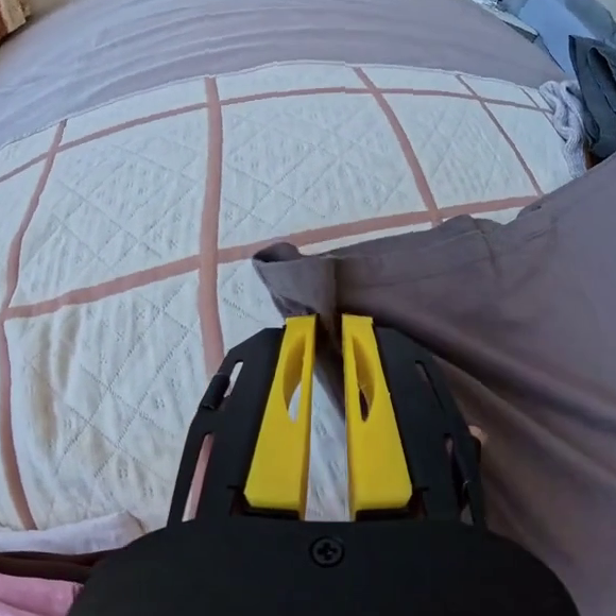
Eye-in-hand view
greater camera distance (the spot at pixel (x=166, y=149), the spot at pixel (x=151, y=312)) ... The spot at pixel (x=166, y=149).
greater camera distance (the spot at pixel (x=180, y=219), the spot at pixel (x=159, y=114)) ... The spot at pixel (x=159, y=114).
greater camera distance (the spot at pixel (x=403, y=486), the spot at pixel (x=349, y=233)) ... The spot at pixel (x=349, y=233).
